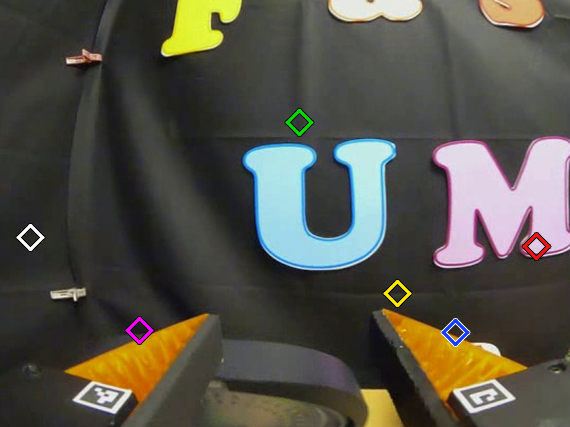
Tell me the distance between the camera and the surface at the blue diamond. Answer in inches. About 26.7 inches.
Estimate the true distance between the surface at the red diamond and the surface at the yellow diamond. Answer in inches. About 13.7 inches.
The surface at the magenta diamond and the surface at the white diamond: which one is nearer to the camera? The surface at the white diamond.
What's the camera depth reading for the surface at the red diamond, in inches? About 24.1 inches.
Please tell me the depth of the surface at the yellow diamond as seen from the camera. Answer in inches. About 28.0 inches.
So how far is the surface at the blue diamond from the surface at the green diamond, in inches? About 26.5 inches.
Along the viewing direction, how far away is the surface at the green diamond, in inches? About 29.2 inches.
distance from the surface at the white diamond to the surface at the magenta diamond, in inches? About 15.7 inches.
